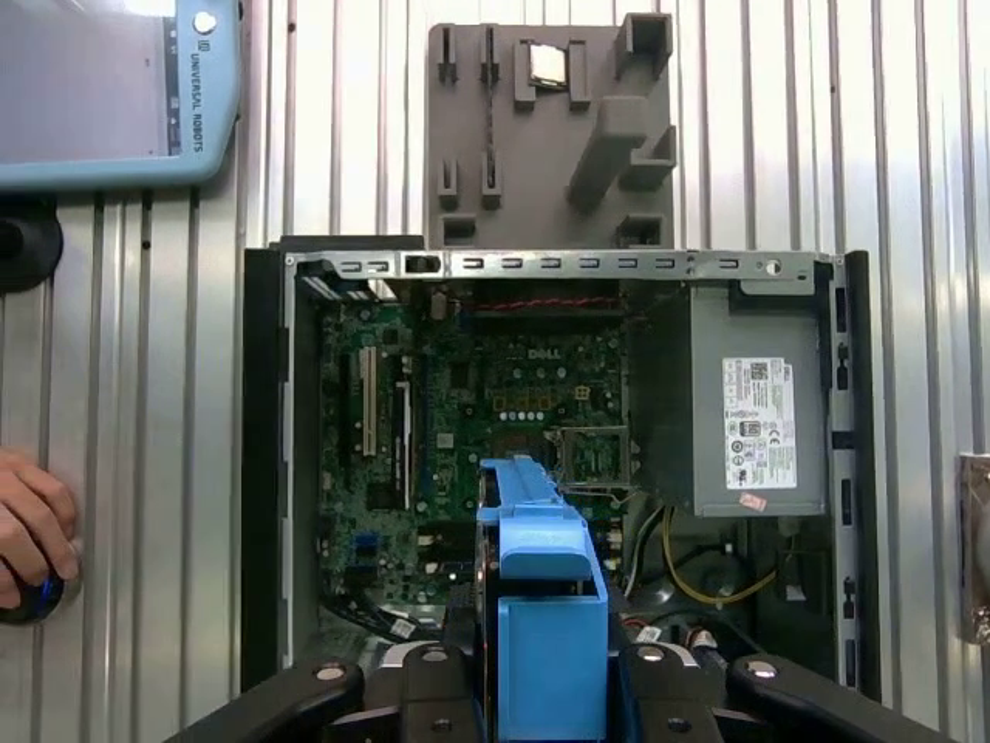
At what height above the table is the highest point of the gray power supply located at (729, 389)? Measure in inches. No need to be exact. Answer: About 6 in.
